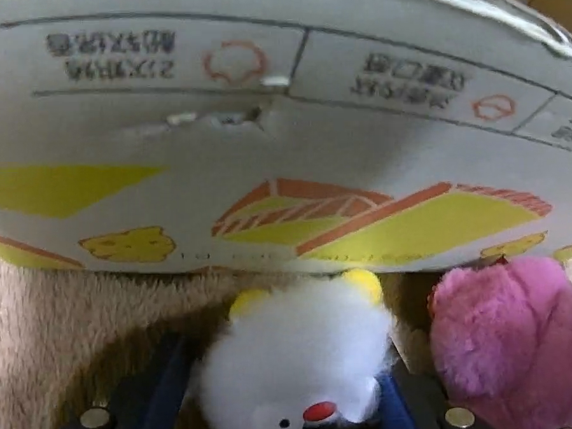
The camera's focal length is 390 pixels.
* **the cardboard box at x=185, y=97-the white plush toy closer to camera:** the cardboard box
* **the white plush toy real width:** 4 cm
